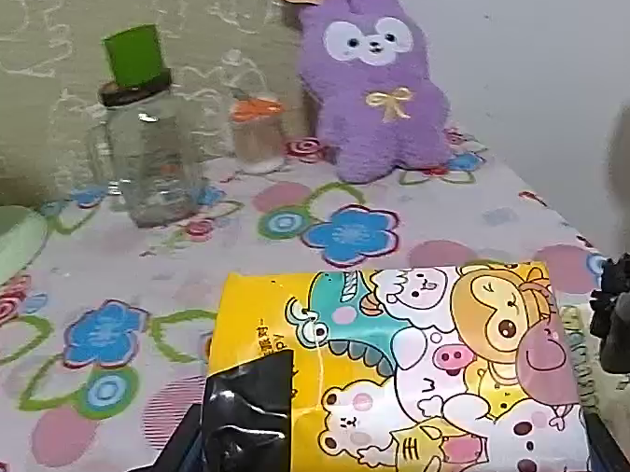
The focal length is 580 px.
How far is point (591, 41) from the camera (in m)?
0.728
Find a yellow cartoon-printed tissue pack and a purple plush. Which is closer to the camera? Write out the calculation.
Yellow cartoon-printed tissue pack: pixel (361, 394), depth ≈ 10.6 cm
Purple plush: pixel (361, 61), depth ≈ 54.5 cm
Comparison: 10.6 < 54.5
Closer: yellow cartoon-printed tissue pack
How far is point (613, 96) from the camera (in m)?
0.789
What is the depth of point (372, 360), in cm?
11.0
